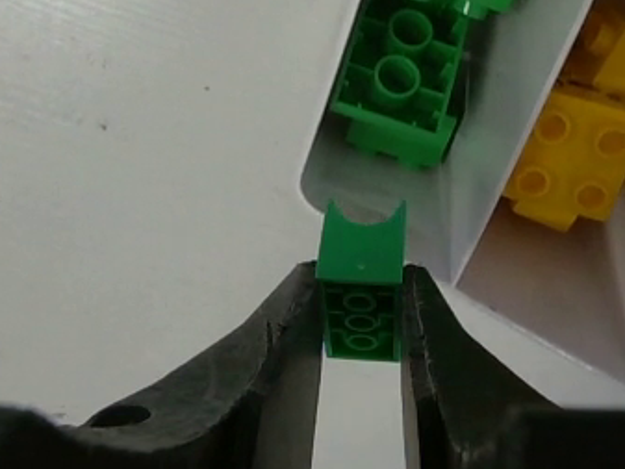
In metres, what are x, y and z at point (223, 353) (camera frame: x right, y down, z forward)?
(-0.012, 0.016, 0.100)

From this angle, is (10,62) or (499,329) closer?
(10,62)

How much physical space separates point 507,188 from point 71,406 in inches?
10.01

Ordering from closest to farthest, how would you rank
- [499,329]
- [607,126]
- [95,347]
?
[607,126], [499,329], [95,347]

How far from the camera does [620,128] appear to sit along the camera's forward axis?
0.567ft

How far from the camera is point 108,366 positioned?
0.343 metres

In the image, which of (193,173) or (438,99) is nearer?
(438,99)

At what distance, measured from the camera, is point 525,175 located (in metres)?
0.182

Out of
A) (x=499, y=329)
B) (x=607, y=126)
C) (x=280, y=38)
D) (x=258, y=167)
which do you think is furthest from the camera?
(x=499, y=329)

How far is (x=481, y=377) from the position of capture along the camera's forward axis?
0.088m

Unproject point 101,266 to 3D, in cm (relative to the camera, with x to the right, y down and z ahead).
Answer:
(-8.7, 1.3, 31.3)

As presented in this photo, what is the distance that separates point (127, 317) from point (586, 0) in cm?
24.2

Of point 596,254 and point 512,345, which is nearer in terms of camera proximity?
point 596,254

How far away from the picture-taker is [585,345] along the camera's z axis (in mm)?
185

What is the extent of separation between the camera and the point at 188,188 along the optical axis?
28.9 centimetres

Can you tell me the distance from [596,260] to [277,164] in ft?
0.407

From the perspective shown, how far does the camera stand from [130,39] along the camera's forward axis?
0.259 metres

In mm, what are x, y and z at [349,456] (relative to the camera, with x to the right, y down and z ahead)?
(2, 13, 42)

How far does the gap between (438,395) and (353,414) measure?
267 mm

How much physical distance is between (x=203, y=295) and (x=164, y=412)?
24.1 centimetres

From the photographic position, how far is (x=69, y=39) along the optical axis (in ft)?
0.856

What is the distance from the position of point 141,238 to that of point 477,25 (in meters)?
0.160

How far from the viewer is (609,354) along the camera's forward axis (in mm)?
184
